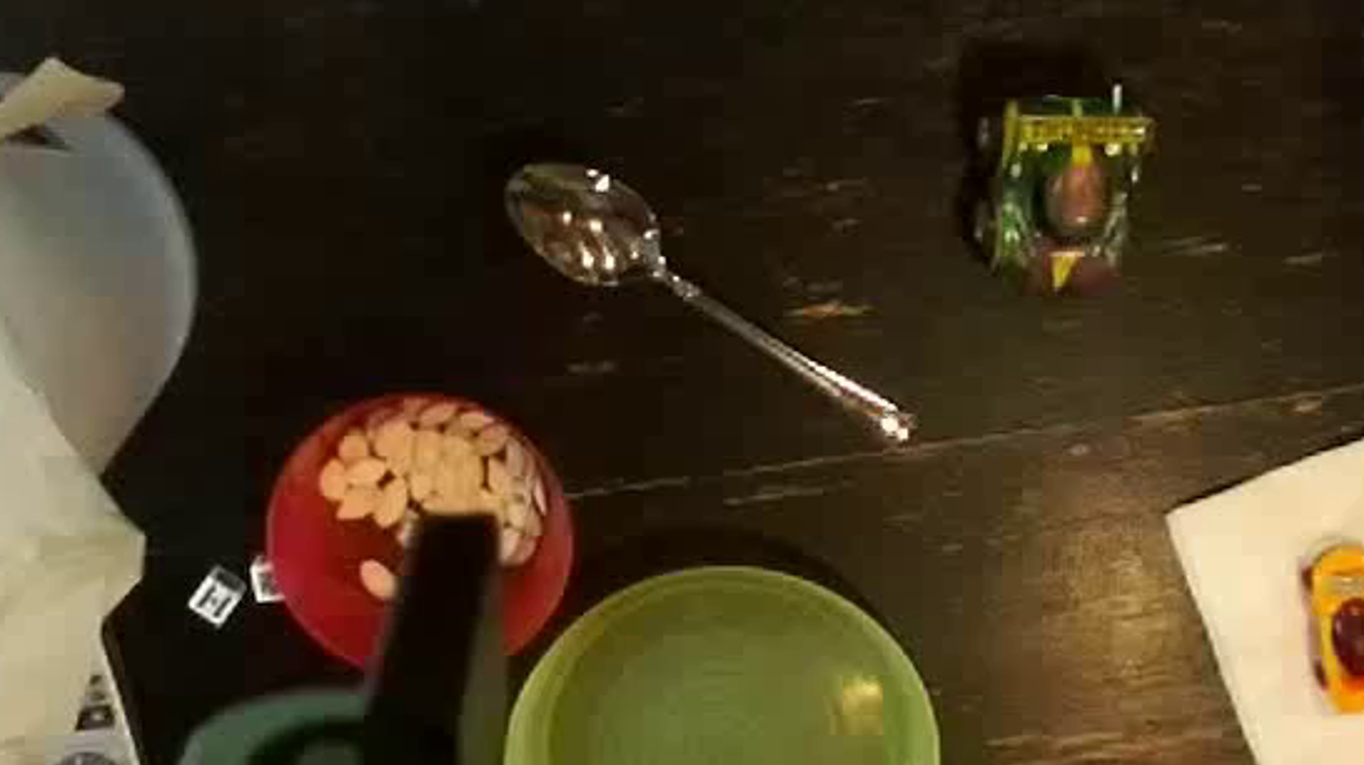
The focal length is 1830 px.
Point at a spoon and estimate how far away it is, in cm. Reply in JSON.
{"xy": [582, 215], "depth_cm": 72.7}
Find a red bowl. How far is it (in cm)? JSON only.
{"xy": [327, 546], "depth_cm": 74.1}
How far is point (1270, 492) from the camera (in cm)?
76.1
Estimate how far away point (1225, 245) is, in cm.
73.8
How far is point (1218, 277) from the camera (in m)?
0.742
